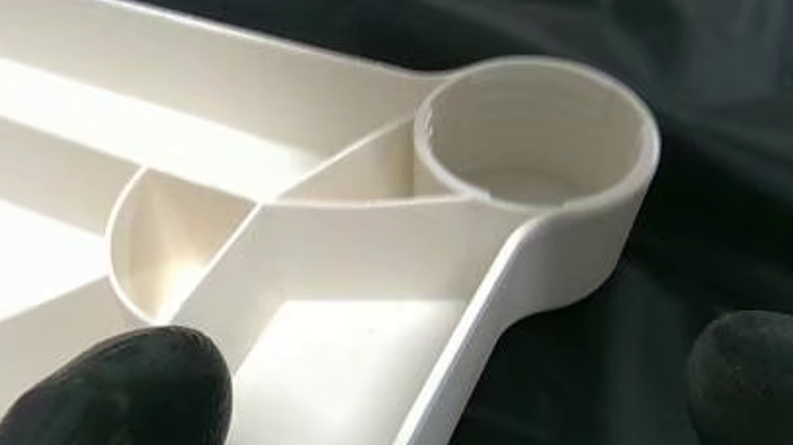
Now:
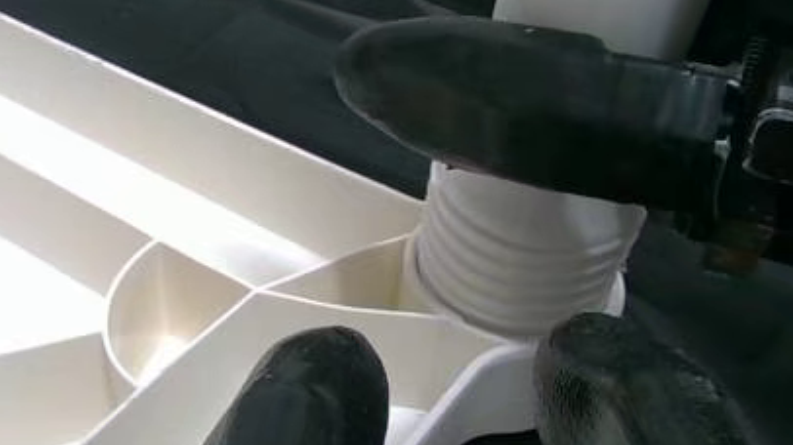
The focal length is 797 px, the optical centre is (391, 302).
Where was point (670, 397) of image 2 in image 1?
on the gripper
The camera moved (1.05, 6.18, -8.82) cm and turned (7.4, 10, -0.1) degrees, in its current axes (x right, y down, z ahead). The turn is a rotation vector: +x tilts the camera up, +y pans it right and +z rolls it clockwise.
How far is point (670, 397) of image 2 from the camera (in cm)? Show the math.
In image 1: it moves with the camera, so can't triangulate
Depth by eye ≈ 7.2 cm
